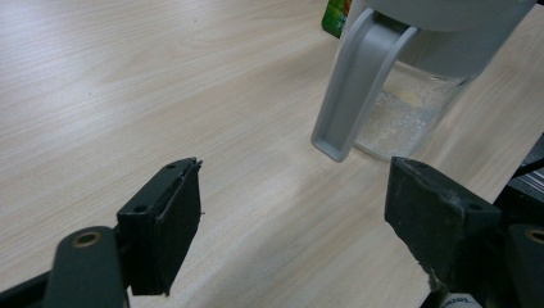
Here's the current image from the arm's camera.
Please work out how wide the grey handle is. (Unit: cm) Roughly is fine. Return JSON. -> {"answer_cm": 2}
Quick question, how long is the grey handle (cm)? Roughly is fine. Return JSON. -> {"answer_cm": 7}
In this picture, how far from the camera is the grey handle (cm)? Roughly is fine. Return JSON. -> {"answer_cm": 11}
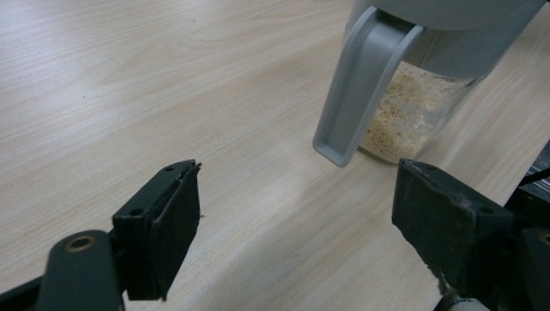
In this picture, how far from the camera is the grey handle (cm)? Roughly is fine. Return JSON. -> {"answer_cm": 11}
